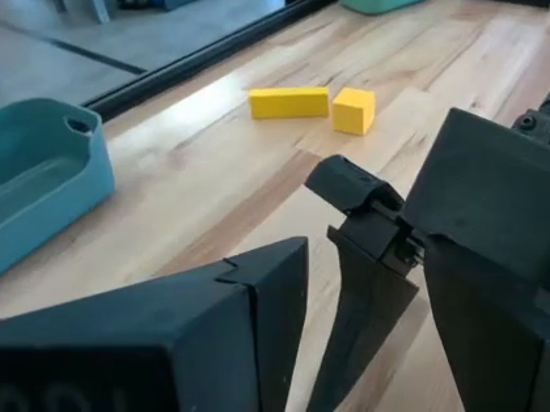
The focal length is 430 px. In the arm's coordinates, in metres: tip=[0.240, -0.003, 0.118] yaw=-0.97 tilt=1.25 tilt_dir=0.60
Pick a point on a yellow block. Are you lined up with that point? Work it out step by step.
Yellow block: at (355, 100)
Where the gripper would land if lowered straight down: below the image
Error right in the image ~ 0.016 m
Error up in the image ~ 0.271 m
Image right, in the arm's axes = (cos(yaw), sin(yaw)) = (cos(-0.97), sin(-0.97)) = (0.565, -0.825)
Image up, in the arm's axes = (-sin(yaw), cos(yaw)) = (0.825, 0.565)
Move = error right * image right + error up * image up = 0.016 * (0.565, -0.825) + 0.271 * (0.825, 0.565) = (0.233, 0.140) m
Goal = tip + move = (0.240, -0.003) + (0.233, 0.140) = (0.473, 0.137) m
Distance to move = sqrt(0.233**2 + 0.140**2) = 0.272 m
Lined up (within 0.02 m)? 0.272 >= 0.02, so no
